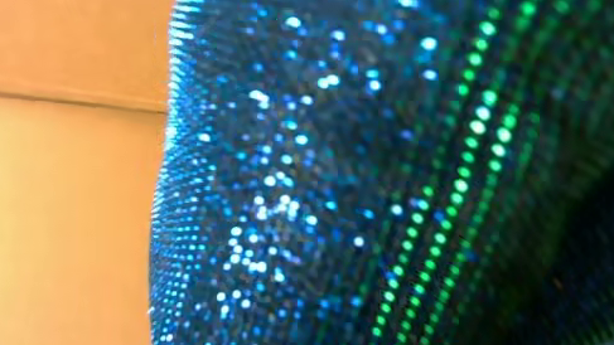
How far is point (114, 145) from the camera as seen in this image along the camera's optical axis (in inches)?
28.30

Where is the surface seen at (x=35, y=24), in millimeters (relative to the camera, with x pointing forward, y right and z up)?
(536, -369, 202)

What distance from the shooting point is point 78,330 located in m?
0.63

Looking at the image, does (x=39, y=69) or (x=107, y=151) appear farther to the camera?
(x=107, y=151)

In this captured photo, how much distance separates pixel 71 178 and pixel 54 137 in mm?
75

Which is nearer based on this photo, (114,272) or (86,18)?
(86,18)

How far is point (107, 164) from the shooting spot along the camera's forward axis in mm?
708

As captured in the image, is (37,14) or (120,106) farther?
(120,106)

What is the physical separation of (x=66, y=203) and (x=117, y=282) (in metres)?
0.16

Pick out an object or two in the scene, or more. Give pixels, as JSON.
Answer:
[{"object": "sequined cloth", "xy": [310, 166]}]

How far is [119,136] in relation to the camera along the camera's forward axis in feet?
2.38

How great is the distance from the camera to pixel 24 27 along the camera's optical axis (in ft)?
1.76

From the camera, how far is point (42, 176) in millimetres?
658

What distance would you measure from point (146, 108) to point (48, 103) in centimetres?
16.1

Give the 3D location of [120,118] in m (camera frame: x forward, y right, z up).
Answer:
(0.734, -0.342, 0.098)

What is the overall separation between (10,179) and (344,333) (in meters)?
0.75

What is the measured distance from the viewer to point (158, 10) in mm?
533

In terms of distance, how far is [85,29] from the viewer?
0.55 m
